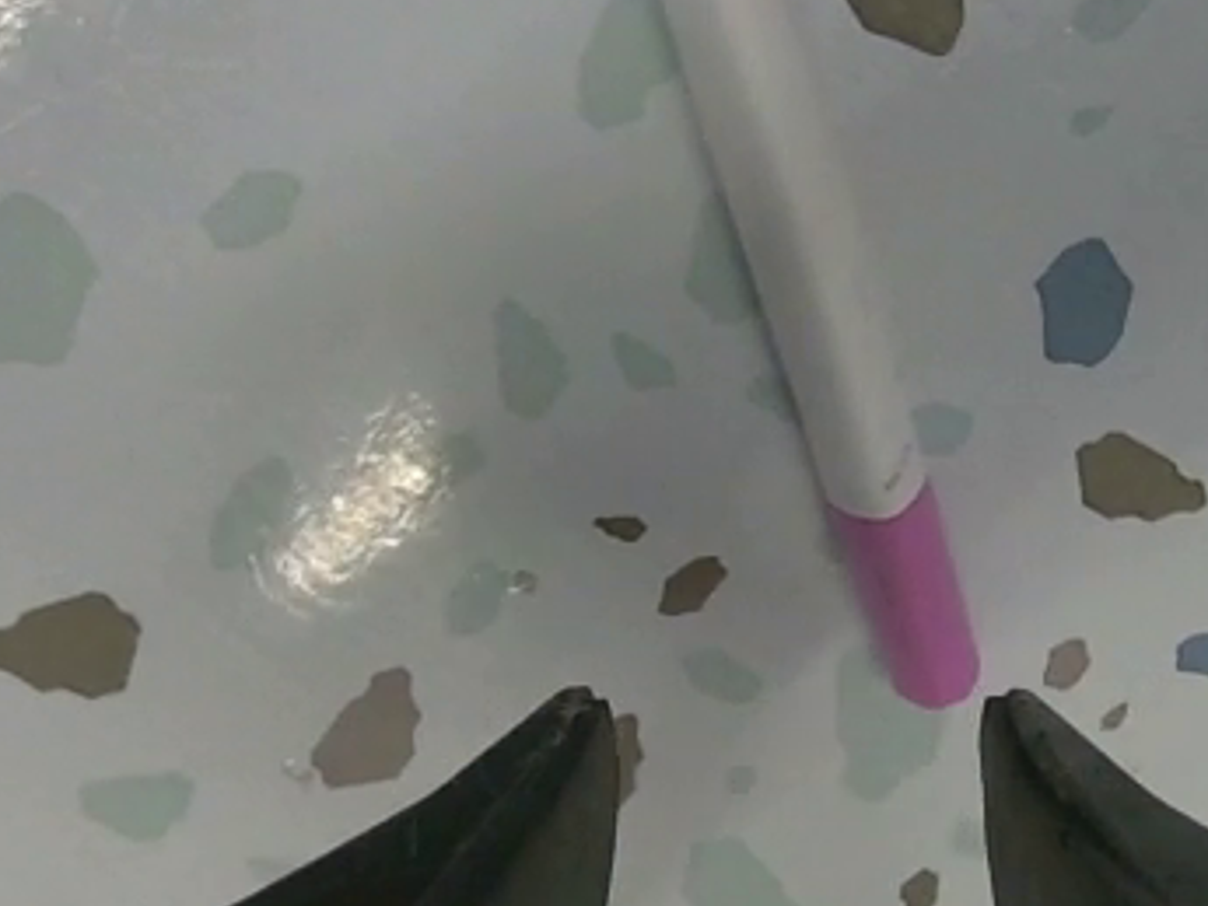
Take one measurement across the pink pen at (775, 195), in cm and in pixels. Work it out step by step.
Real size ~ 1.4 cm
Edge pixels: (729, 210), (850, 173)
Size in the image = sqrt((850 - 729)**2 + (210 - 173)**2) = 127 px
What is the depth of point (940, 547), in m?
0.178
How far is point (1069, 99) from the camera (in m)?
0.156
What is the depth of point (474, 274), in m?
0.157
